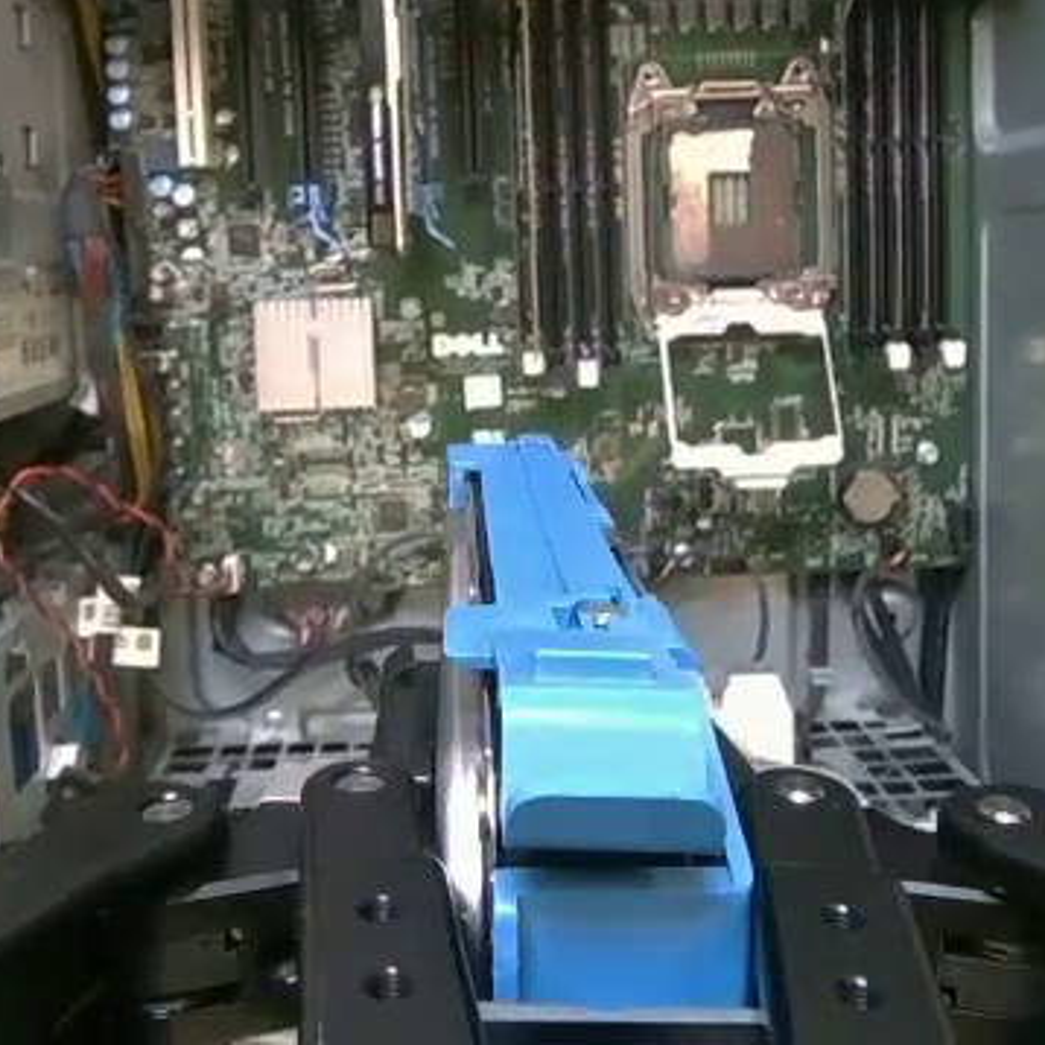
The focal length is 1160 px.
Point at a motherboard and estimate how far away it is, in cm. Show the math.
Pixel: (535, 118)
Endpoints: (142, 167), (962, 150)
Size in pixels = √((962 - 142)² + (167 - 150)²) = 820 px
True size ≈ 30.9 cm
Distance from the camera = focal length · true size / size in pixels = 1160 · 30.9 / 820 = 43.7 cm
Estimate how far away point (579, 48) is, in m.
0.429
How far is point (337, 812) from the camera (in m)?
0.102
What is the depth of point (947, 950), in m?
0.100
